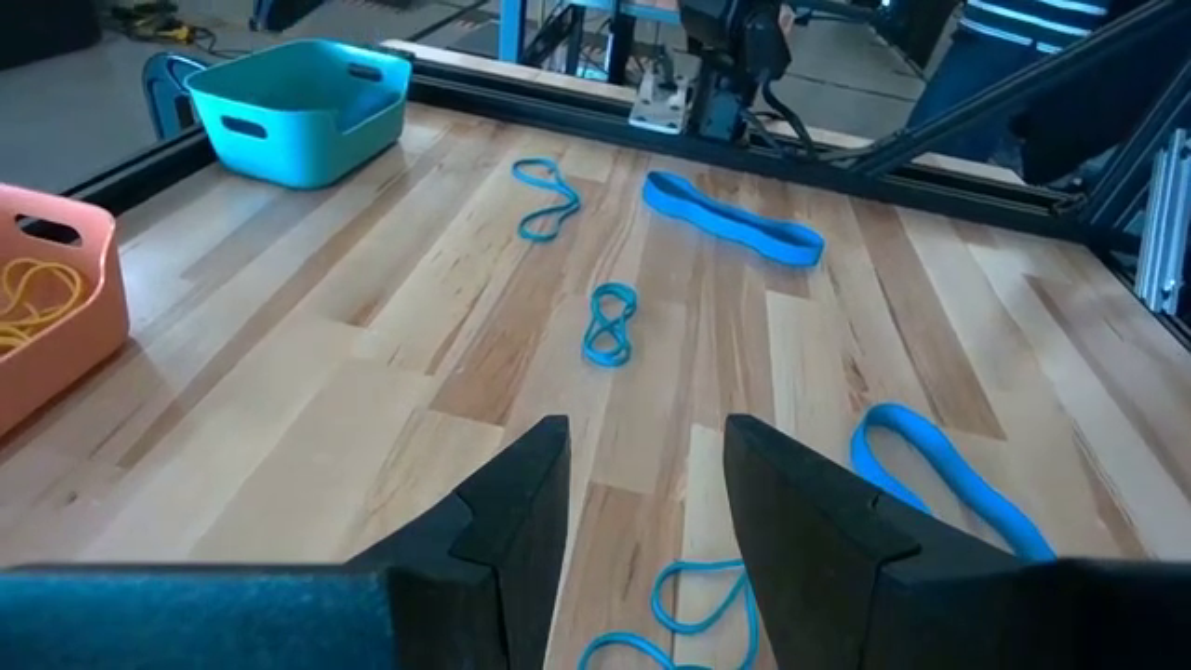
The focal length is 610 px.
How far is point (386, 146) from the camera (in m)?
0.487
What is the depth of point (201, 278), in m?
0.332
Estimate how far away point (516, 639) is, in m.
0.066
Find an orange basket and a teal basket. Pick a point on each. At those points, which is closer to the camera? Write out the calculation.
Orange basket: pixel (43, 365), depth ~ 23.9 cm
Teal basket: pixel (300, 140), depth ~ 39.0 cm
Depths: 23.9 < 39.0
Closer: orange basket
